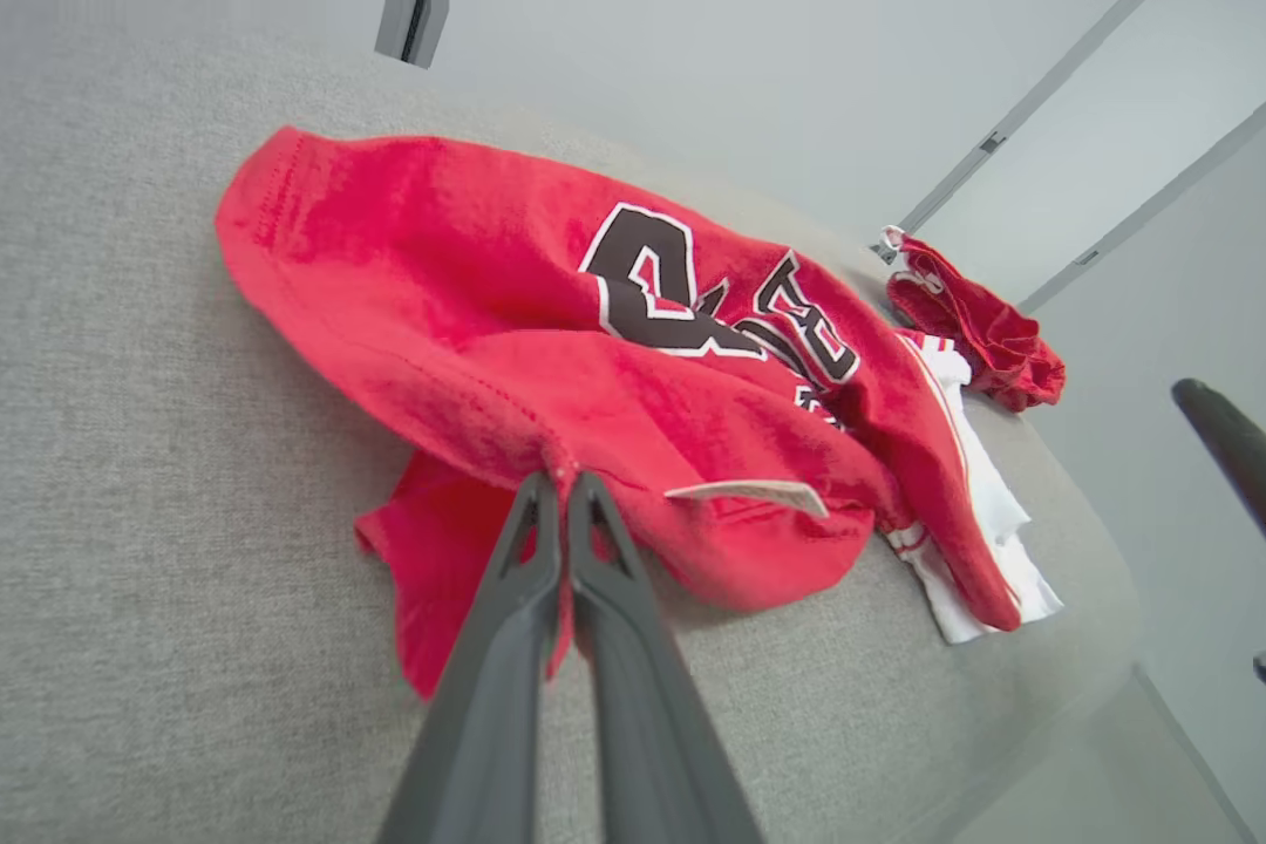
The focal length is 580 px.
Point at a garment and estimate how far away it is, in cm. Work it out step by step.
Pixel: (945, 303)
Edges: (892, 275), (1059, 394)
Size in the image = sqrt((1059 - 892)**2 + (394 - 275)**2) = 205 px
True size ~ 17.1 cm
Distance from the camera = focal length * true size / size in the image = 580 * 17.1 / 205 = 48.4 cm
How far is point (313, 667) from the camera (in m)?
0.136
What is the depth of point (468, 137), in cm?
31.4
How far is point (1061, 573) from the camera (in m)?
0.376
